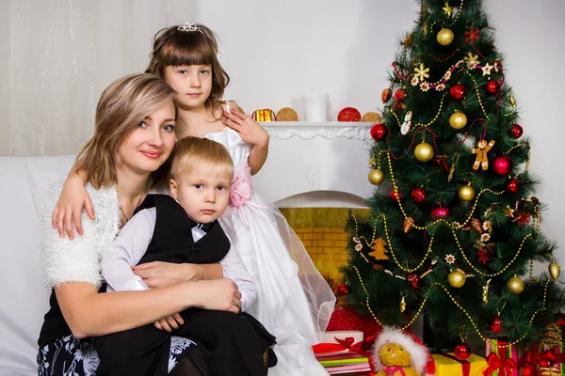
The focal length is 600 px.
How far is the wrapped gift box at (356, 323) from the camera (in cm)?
305.5
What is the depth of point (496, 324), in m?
2.65
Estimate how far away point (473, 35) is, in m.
2.65
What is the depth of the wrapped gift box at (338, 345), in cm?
293.4
